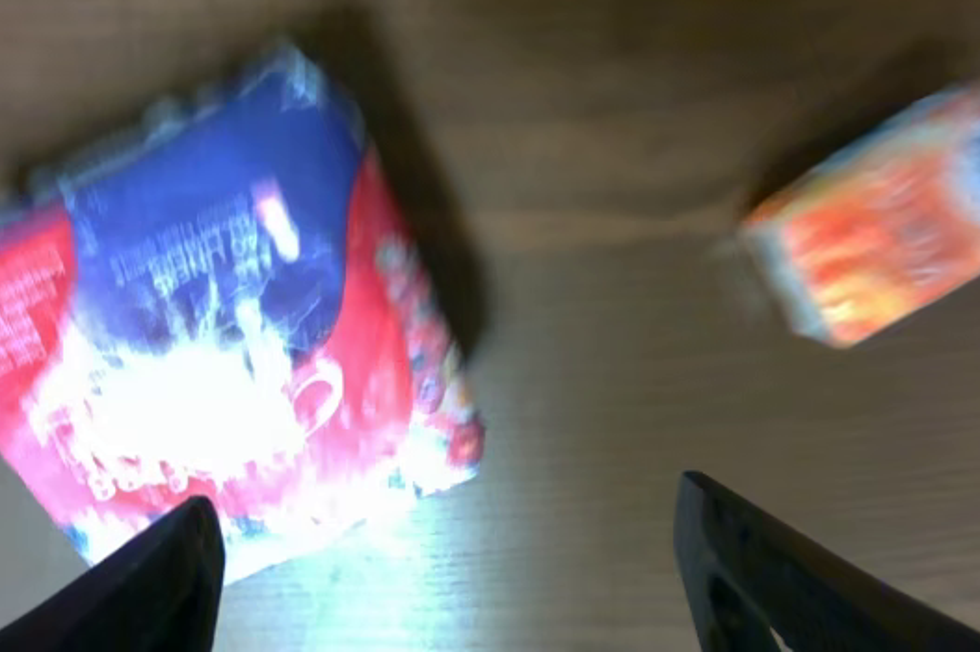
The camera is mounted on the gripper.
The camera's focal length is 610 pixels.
In the eye-in-hand camera, how far vertically is the orange box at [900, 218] from the gripper's approach line (cm)?
Answer: up by 2.2
What advance is still needed to bring the fingertips level with the packet at [181, 335] (cm)? Digits only.
Answer: 7.1
Could you tell me how far to the left or right the packet at [181, 335] is from the fingers (cm)?
Answer: left by 6.6
The orange box, relative to the gripper: left side or right side?
Answer: right
Suppose you drive the end effector forward by 19 centimeters. Would you still come up short of the orange box?
Answer: no
